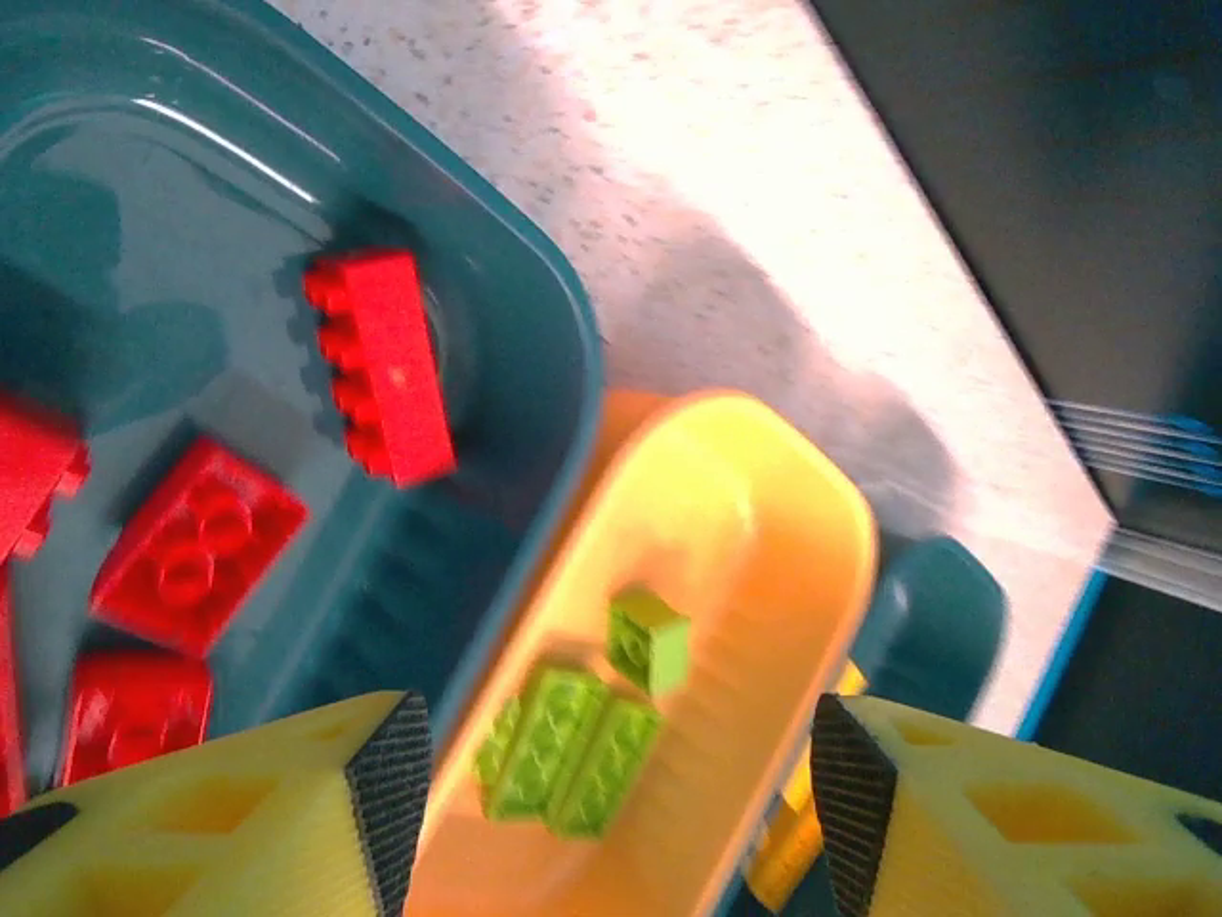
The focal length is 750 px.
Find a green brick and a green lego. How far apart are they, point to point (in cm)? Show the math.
Green brick: pixel (562, 702), depth ~ 30.3 cm
Green lego: pixel (646, 640), depth ~ 30.5 cm
Gap in the image plane ~ 4.2 cm
Depth gap = 30.5 - 30.3 = 0.2 cm
Straight-line distance = sqrt(gap in the image plane**2 + depth gap**2) = sqrt(4.2**2 + 0.2**2) = 4.2 cm
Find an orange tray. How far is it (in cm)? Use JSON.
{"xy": [715, 507], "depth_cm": 34.4}
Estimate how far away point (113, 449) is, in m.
0.20
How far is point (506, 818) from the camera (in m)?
0.30
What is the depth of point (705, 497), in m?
0.34
